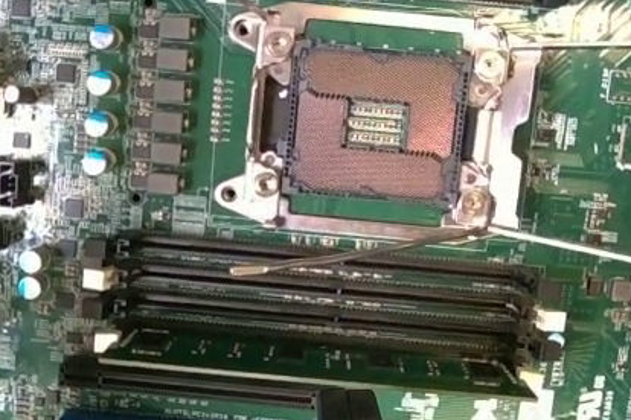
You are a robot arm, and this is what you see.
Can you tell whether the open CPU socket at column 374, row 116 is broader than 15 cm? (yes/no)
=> no
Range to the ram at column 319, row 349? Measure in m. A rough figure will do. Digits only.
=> 0.20
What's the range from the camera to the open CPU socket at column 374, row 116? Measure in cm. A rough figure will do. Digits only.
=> 20
